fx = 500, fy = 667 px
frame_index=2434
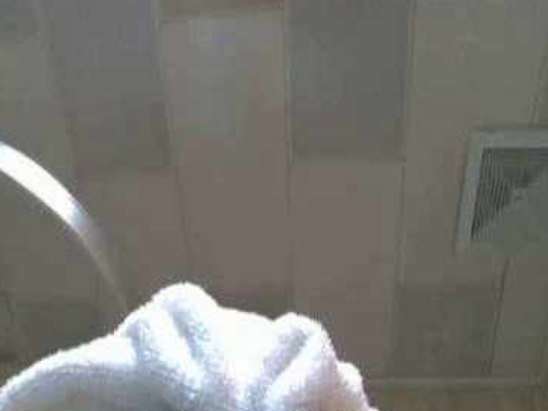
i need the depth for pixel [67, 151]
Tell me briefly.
Roughly 1.39 m from the viewpoint.
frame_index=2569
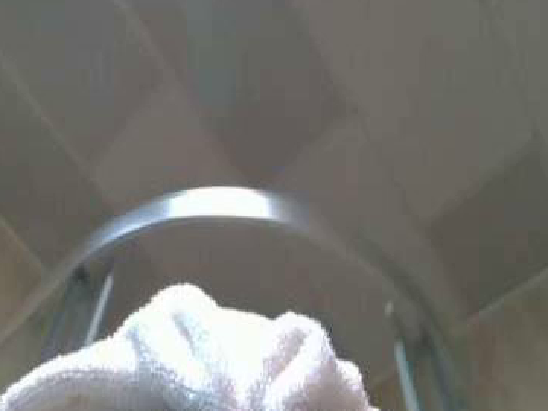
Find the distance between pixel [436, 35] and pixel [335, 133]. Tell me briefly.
Close to 0.25 m.
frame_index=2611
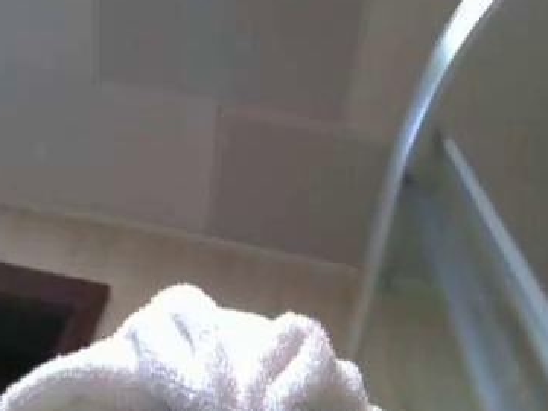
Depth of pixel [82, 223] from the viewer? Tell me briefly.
Somewhere near 1.31 m.
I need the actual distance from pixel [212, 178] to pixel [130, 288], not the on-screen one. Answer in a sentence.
That's roughly 0.31 m.
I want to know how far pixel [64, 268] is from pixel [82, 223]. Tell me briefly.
0.16 m or so.
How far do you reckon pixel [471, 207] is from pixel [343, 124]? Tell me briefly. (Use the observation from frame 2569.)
Best guess: 0.36 m.
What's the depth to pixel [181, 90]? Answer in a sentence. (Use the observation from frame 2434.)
The camera is 1.33 m from pixel [181, 90].
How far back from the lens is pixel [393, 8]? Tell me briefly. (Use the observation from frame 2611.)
Approximately 1.15 m.
